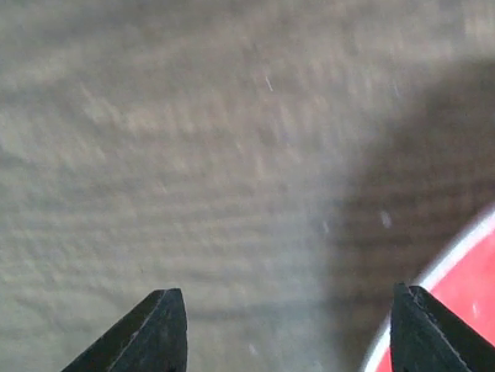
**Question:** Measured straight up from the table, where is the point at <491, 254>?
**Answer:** 3.4cm

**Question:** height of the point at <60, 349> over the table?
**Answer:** 0.0cm

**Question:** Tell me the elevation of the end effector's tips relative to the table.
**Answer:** 10.4cm

